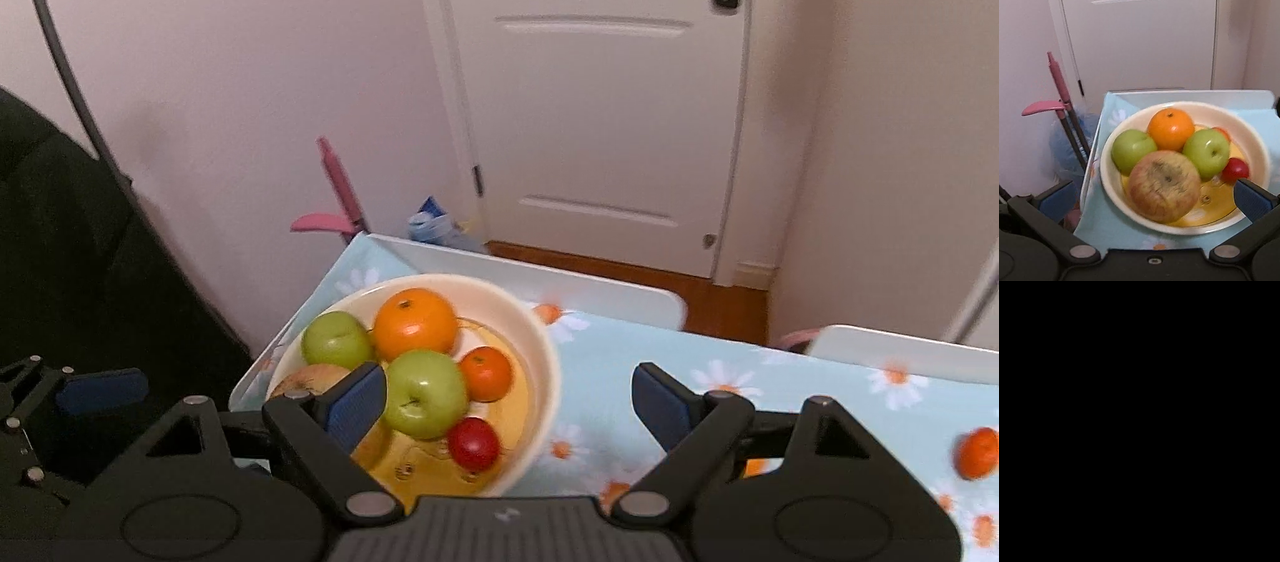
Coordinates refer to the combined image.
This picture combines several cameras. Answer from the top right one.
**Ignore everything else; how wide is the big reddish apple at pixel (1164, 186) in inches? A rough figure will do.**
3in or so.

